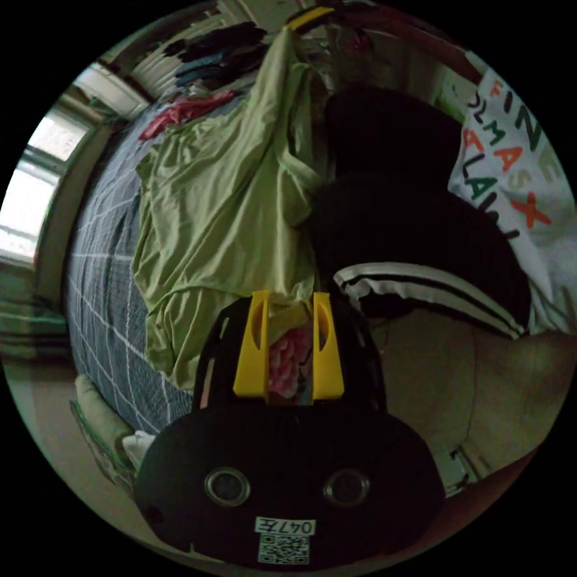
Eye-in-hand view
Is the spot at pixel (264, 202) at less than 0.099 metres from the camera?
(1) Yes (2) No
2
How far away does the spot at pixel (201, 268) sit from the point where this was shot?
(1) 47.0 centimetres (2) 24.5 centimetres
2
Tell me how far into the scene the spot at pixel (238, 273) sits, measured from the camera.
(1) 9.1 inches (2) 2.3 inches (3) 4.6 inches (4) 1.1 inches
1
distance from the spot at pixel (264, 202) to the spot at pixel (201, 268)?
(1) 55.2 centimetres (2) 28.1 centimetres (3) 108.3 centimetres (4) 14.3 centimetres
4
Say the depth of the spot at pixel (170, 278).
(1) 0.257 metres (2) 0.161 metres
1
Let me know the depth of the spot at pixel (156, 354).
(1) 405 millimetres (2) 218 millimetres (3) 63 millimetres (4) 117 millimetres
2
